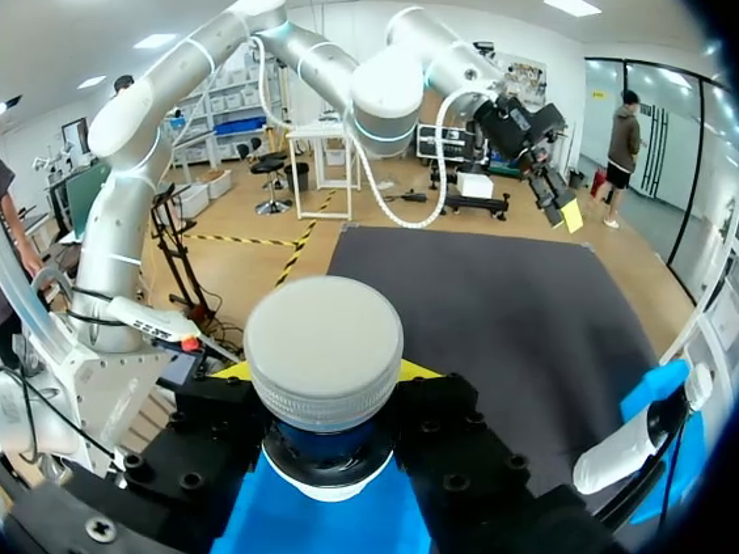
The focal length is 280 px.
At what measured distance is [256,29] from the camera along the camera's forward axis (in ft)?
1.135

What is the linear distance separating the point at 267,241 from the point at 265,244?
0.115ft

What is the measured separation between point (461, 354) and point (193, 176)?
3.948 metres

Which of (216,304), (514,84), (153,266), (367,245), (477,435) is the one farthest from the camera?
(514,84)

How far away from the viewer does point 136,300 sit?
0.345 metres

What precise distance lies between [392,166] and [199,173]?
2634 mm

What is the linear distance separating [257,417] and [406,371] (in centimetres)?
5.7

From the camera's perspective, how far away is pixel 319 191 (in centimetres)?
273.7

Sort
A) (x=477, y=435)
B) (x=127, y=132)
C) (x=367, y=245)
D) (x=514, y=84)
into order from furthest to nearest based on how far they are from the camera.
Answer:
(x=514, y=84) > (x=367, y=245) > (x=127, y=132) > (x=477, y=435)

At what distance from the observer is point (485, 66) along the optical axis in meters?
0.259

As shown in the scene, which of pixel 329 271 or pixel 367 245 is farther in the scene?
pixel 367 245

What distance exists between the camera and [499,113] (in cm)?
27.0

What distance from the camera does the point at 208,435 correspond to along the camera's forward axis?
0.195 feet

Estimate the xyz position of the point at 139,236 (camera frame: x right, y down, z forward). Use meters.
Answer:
(-0.374, -0.060, 0.336)

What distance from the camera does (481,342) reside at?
14.89 inches

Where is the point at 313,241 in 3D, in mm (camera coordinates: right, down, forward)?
(-400, -254, 1961)

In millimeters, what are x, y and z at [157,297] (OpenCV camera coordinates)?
(-1379, 167, 1437)

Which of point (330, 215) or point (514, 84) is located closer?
point (330, 215)

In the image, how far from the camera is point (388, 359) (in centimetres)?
6.8

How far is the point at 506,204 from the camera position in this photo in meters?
2.279

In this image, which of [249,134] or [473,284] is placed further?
[249,134]

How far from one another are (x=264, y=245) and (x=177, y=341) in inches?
65.15

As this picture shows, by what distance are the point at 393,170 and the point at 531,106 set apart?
105.58 inches
